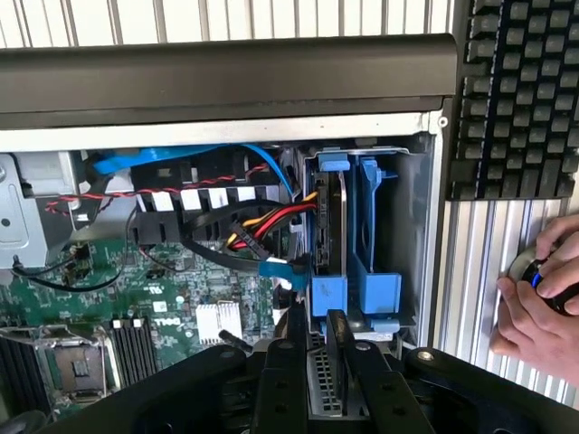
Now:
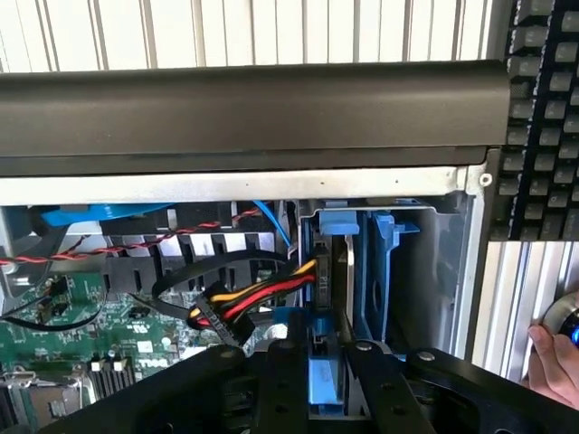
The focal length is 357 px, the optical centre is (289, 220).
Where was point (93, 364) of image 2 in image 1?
[115, 322]
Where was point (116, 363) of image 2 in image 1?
[135, 320]
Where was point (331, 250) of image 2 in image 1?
[328, 185]
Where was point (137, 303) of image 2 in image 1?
[153, 265]
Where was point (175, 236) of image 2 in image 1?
[196, 190]
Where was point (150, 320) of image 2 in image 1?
[165, 282]
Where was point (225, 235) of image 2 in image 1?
[238, 188]
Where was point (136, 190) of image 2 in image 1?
[179, 135]
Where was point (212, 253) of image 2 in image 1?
[226, 204]
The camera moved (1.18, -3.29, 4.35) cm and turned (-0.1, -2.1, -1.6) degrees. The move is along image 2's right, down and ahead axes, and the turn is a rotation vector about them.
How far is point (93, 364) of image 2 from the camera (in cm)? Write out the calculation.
In image 1: (115, 322)
Lens distortion: small
With the camera's turn undone = (115, 322) rotated by (0.1, 2.1, 1.6) degrees = (128, 315)
Shift in y = 315 - 364 = -49 px
Pixels from centre = 315 - 220 = 95 px
Depth = (focal length × move down - pixels from centre × move ahead) / shift = (357 × (-3.29) - 95 × 4.35) / (-49) = (-1174.53 - 413.25) / (-49) = -1587.78 / (-49) = 32.4 cm
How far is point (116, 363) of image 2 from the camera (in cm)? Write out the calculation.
In image 1: (135, 320)
Lens distortion: small
With the camera's turn undone = (135, 320) rotated by (0.1, 2.1, 1.6) degrees = (148, 314)
Shift in y = 314 - 363 = -49 px
Pixels from centre = 314 - 220 = 94 px
Depth = (focal length × move down - pixels from centre × move ahead) / shift = (357 × (-3.29) - 94 × 4.35) / (-49) = (-1174.53 - 408.9) / (-49) = -1583.43 / (-49) = 32.3 cm
